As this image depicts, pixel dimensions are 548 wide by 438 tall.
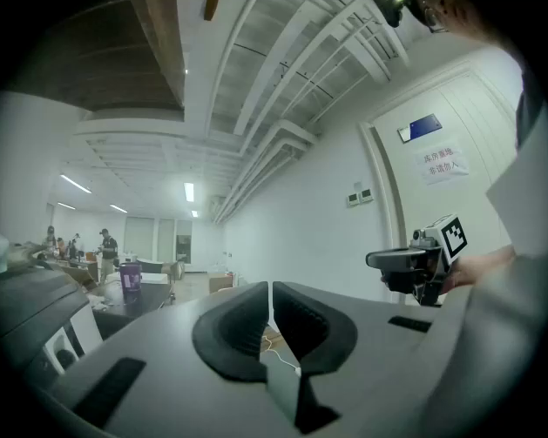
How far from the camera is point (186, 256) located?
448.0cm

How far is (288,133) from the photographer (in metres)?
1.282

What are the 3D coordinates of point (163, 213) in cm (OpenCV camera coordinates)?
(-417.7, -20.1, 407.3)

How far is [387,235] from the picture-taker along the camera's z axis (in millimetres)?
689

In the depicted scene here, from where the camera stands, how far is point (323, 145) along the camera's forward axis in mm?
1185

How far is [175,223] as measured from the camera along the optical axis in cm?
438.8

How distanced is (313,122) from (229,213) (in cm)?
375.8

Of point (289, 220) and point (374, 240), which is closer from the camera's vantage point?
point (374, 240)

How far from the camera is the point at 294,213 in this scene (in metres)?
1.562

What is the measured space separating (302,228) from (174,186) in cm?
313.1

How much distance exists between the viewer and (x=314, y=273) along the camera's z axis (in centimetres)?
121.0

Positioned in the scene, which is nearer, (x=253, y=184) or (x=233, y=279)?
(x=253, y=184)

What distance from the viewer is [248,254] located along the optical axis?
273.0 cm

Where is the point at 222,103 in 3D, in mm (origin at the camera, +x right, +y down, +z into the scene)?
(-521, -1202, 1039)

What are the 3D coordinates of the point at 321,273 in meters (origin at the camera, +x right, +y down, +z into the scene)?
(0.439, 0.511, 1.138)

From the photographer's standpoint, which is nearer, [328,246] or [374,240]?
[374,240]

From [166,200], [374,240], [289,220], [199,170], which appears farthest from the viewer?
[166,200]

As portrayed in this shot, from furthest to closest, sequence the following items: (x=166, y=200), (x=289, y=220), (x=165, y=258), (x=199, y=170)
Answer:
1. (x=165, y=258)
2. (x=166, y=200)
3. (x=199, y=170)
4. (x=289, y=220)

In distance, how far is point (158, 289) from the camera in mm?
675

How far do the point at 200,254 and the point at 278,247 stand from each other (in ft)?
13.963

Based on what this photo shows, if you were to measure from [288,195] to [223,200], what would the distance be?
2633mm

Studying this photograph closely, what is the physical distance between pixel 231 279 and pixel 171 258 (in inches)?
130.35

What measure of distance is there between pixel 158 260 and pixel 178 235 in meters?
1.349
